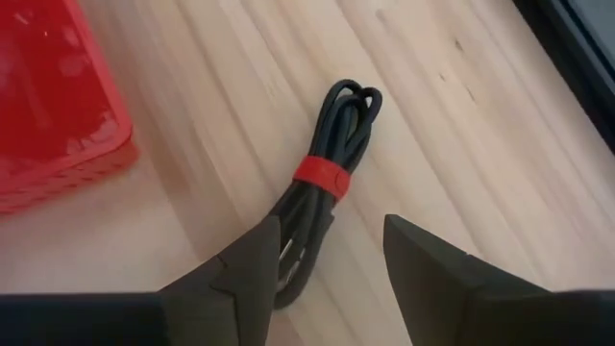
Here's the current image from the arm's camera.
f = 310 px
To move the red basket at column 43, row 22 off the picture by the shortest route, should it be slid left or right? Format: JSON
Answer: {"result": "left"}
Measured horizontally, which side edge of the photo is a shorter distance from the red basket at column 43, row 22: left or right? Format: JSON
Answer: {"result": "left"}
